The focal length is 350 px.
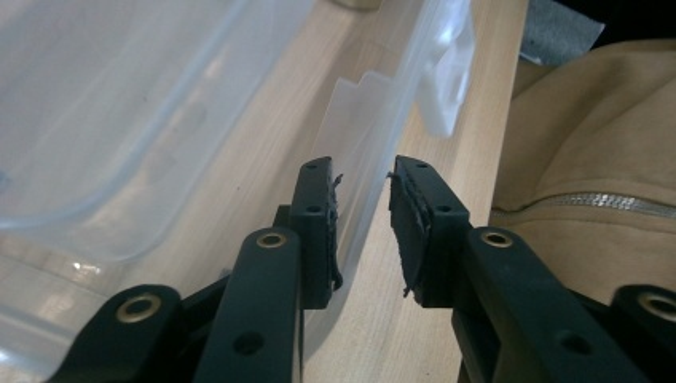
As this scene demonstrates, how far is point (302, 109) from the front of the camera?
21.3cm

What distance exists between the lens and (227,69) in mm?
211

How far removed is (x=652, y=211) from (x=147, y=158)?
0.258 m

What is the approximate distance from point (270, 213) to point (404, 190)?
10.7 cm

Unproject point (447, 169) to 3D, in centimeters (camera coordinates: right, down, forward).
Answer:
(7.0, -1.4, 22.3)

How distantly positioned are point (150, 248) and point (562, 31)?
1582 mm

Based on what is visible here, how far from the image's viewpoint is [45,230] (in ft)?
0.528

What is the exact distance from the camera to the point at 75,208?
16.7 cm

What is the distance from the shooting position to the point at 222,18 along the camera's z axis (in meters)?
0.223

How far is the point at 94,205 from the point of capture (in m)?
0.169

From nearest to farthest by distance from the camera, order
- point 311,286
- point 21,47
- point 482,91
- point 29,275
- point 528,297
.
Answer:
point 528,297, point 311,286, point 29,275, point 21,47, point 482,91

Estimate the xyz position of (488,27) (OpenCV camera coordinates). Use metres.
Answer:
(0.122, -0.133, 0.279)

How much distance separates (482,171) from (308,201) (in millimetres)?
180

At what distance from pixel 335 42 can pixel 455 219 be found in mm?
196

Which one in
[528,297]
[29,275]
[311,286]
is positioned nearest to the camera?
[528,297]

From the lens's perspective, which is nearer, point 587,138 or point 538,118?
point 587,138

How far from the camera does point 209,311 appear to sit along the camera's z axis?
6.5 cm

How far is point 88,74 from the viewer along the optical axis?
19.0 cm

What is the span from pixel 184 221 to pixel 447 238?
143 millimetres

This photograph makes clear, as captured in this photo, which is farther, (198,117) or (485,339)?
(198,117)

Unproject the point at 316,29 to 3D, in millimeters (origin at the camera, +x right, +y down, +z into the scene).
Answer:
(-15, -111, 237)

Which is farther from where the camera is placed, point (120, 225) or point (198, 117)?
point (198, 117)

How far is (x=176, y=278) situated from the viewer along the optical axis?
16.6 cm
